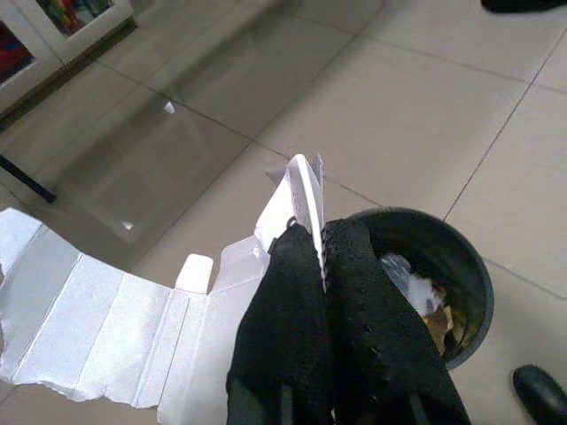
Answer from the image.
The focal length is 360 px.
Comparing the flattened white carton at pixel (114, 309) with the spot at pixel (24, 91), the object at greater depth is the spot at pixel (24, 91).
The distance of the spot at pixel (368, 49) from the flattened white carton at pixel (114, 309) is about one hundred eighteen centimetres.
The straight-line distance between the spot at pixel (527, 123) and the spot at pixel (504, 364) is sixty-one centimetres.
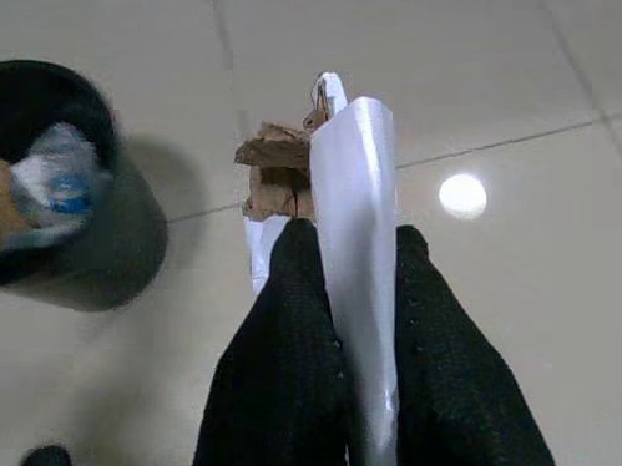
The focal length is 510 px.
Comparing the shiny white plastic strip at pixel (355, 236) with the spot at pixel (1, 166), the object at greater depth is the spot at pixel (1, 166).
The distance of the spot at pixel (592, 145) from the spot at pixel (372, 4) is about forty-three centimetres.
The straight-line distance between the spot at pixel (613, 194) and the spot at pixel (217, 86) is sixty-three centimetres.
